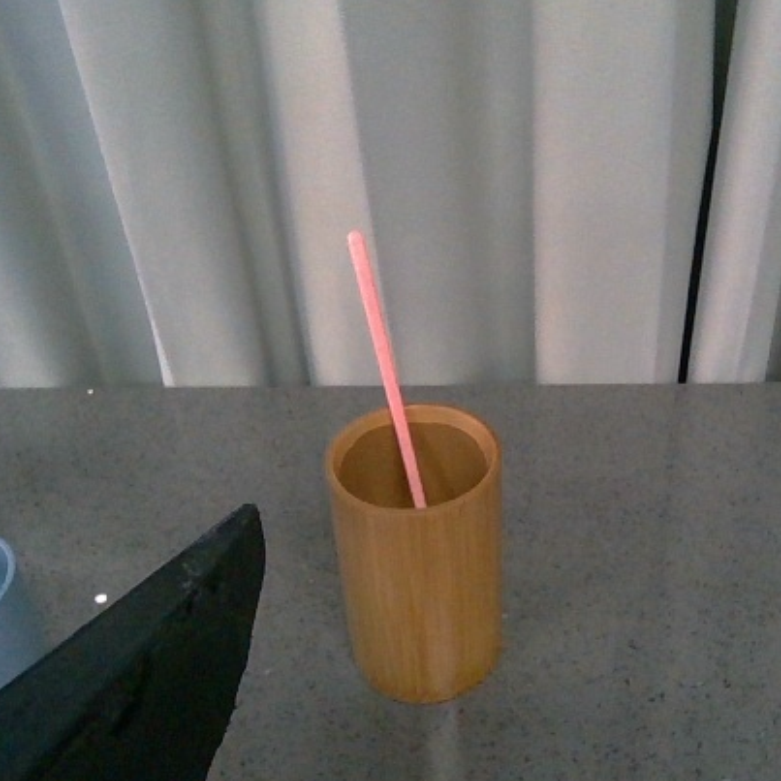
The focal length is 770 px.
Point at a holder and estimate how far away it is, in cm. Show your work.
Position in the image: (415, 597)
Edges: (338, 554), (500, 554)
Apparent size = 500 - 338 = 162 px
Actual size ~ 7.6 cm
Distance = focal length * actual size / apparent size = 770 * 7.6 / 162 = 36.1 cm
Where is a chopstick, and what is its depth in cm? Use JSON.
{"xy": [382, 365], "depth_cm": 37.9}
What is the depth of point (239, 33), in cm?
53.8
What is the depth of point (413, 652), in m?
0.366
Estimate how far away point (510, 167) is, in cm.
58.3
